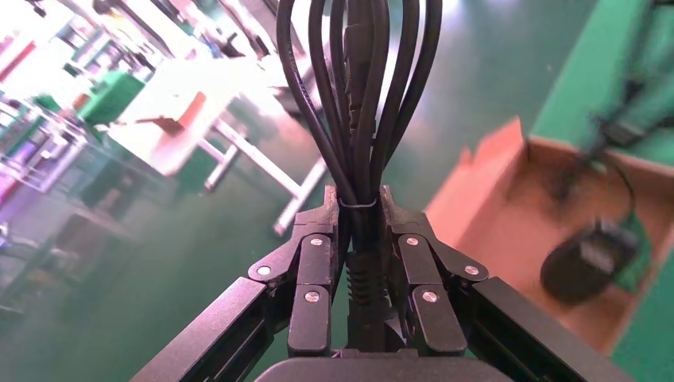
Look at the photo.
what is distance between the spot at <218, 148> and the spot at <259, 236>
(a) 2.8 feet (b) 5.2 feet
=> a
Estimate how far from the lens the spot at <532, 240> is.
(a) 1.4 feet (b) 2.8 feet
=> a
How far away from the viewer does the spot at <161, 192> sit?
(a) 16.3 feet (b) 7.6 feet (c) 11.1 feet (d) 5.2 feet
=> b
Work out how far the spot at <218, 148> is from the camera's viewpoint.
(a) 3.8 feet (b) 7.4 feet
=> b
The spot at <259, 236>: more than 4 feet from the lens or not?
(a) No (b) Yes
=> b
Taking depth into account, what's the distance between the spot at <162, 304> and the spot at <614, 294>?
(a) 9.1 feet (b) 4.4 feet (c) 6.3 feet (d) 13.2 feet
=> c
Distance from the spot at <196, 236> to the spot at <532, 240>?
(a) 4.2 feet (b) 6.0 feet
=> b
